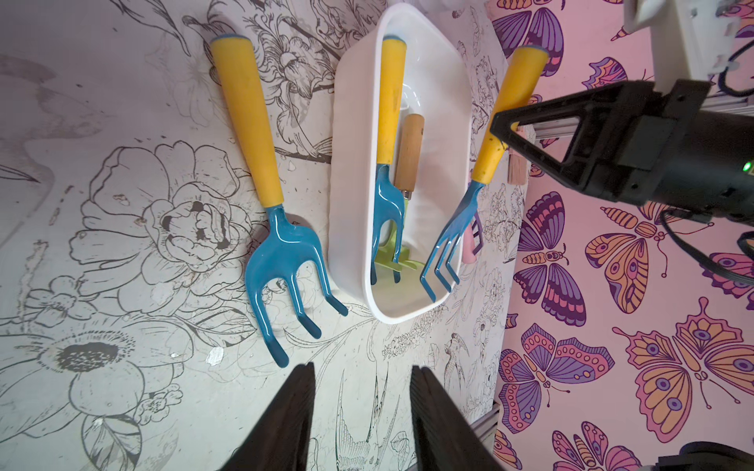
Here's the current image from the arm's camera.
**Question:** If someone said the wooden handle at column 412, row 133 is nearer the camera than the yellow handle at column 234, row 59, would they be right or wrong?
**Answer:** Wrong

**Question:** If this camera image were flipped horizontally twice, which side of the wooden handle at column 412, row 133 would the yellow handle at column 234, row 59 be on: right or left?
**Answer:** Left

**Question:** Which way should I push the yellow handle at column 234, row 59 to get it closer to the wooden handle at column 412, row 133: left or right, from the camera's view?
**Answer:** Right

